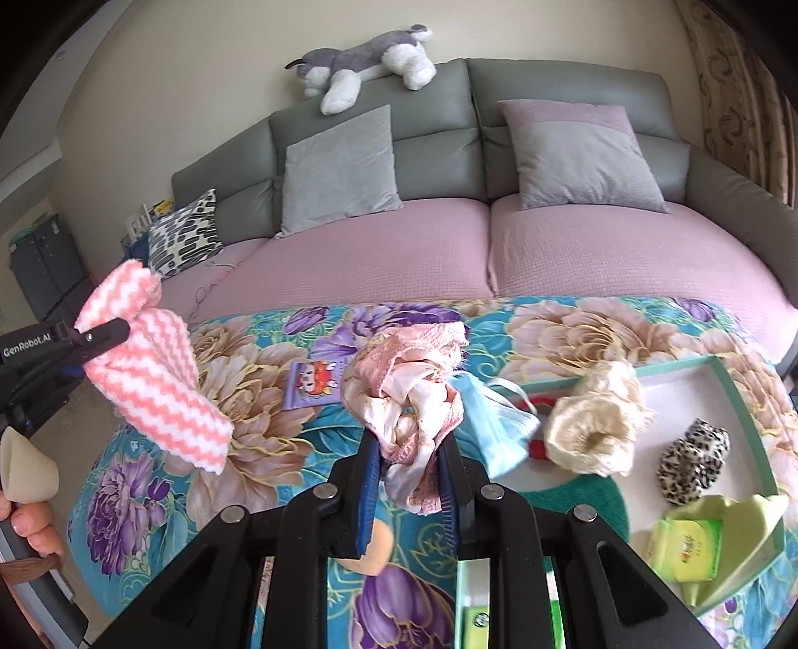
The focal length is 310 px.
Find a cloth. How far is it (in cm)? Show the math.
Pixel: (397, 391)
Endpoints: (397, 505), (406, 327)
Size in the image = sqrt((406 - 397)**2 + (505 - 327)**2) = 178 px
Actual size ~ 7.1 cm
Distance from the camera = focal length * actual size / size in the image = 310 * 7.1 / 178 = 12.4 cm
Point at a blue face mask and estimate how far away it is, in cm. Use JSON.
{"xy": [494, 433], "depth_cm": 19.5}
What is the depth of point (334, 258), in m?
0.620
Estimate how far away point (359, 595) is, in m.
0.183
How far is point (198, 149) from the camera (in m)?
1.138
